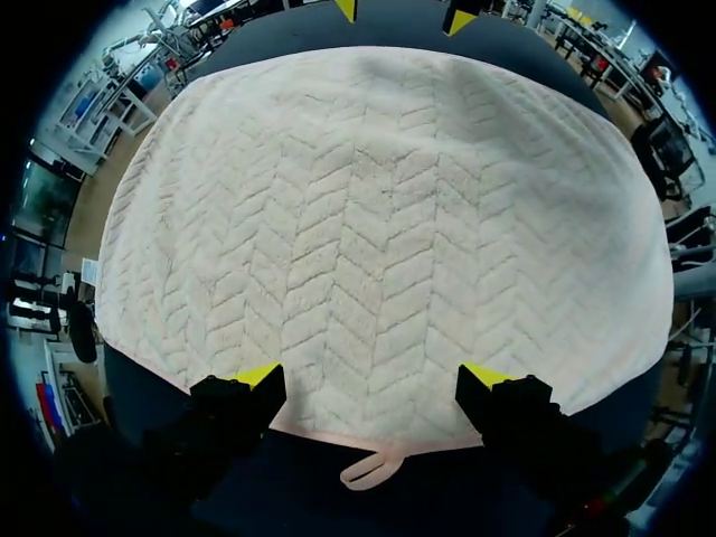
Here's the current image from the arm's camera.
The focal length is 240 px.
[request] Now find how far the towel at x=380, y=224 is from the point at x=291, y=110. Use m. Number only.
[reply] 0.120
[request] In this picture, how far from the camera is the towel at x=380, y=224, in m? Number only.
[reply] 0.125
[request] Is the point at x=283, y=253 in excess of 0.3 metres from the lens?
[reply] No.
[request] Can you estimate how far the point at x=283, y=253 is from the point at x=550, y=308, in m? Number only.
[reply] 0.163
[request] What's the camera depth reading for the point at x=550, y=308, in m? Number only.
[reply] 0.112
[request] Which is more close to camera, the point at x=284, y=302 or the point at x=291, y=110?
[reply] point at x=284, y=302
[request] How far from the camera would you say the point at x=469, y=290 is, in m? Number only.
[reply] 0.118
